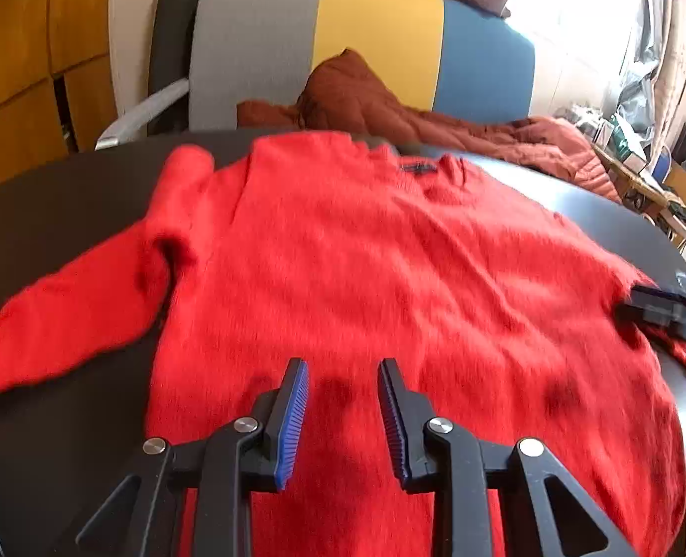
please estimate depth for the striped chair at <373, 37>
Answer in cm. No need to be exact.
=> 68 centimetres
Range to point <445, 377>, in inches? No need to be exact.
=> 6 inches
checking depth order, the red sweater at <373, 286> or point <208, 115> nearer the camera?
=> the red sweater at <373, 286>
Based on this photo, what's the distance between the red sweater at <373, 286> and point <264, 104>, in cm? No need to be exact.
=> 67 centimetres
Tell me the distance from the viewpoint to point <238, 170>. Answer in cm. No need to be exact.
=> 27 centimetres
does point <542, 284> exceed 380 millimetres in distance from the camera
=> no
